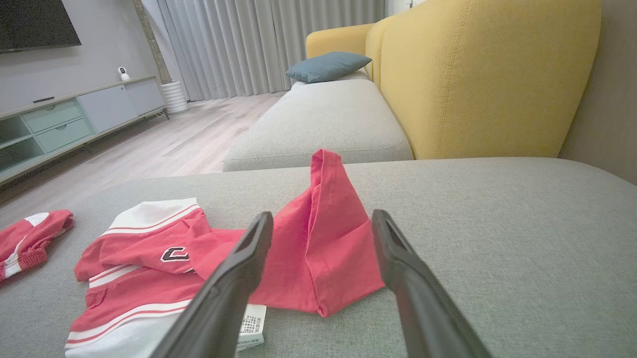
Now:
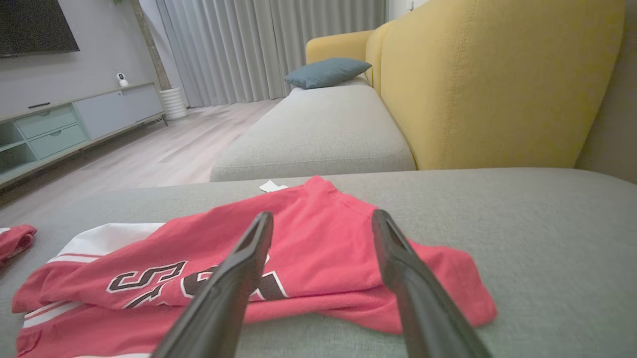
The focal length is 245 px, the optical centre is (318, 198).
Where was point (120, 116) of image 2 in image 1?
[123, 110]
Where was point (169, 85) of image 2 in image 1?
[169, 79]
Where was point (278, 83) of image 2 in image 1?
[278, 77]
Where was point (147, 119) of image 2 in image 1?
[149, 112]
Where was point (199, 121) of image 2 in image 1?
[201, 114]
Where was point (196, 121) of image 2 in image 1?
[198, 115]
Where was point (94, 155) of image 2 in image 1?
[98, 149]
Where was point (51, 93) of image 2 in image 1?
[55, 87]
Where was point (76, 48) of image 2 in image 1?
[78, 43]
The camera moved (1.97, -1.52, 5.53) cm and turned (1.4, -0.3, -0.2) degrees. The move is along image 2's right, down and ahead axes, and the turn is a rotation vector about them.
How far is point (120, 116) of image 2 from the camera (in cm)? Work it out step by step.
In image 1: (123, 110)
Lens distortion: small
Without the rotation = (123, 110) rotated by (-1.4, 0.3, 0.2) degrees = (127, 116)
Disparity in x = 127 - 120 = 7 px, too small to triangulate
Depth ≈ 227.9 cm
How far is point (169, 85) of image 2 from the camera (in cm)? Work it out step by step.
In image 1: (169, 79)
Lens distortion: small
Without the rotation = (169, 79) rotated by (-1.4, 0.3, 0.2) degrees = (173, 86)
Disparity in x = 173 - 169 = 4 px, too small to triangulate
Depth ≈ 312.7 cm
